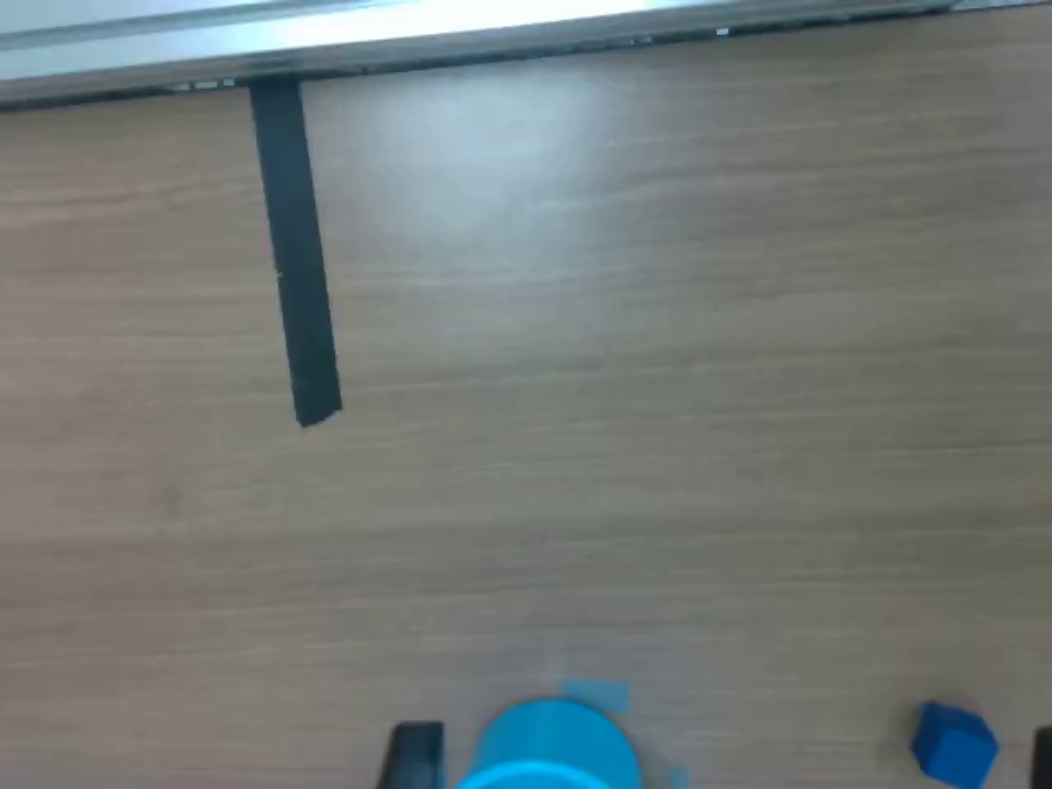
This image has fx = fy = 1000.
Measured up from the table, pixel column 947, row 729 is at 0.023 m.
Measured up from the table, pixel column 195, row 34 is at 0.086 m.
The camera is 0.455 m above the table.
